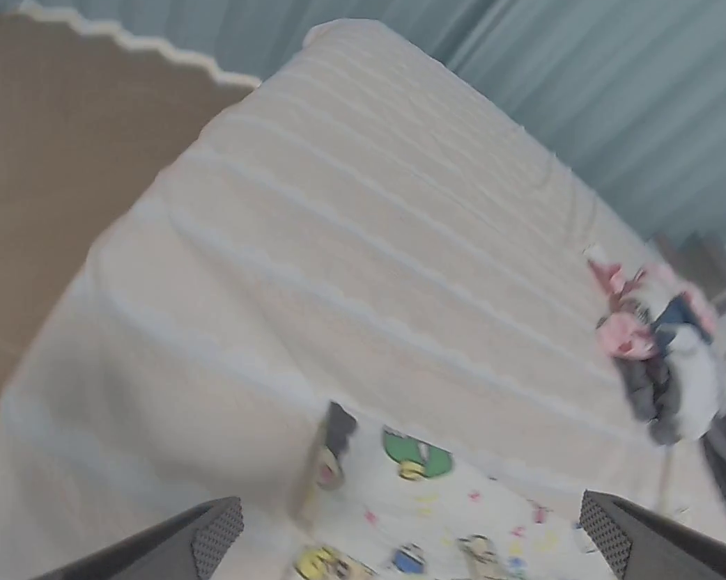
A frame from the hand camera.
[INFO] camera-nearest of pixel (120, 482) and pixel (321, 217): Pixel (120, 482).
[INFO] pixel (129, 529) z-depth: 5 in.
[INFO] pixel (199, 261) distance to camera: 9 in.
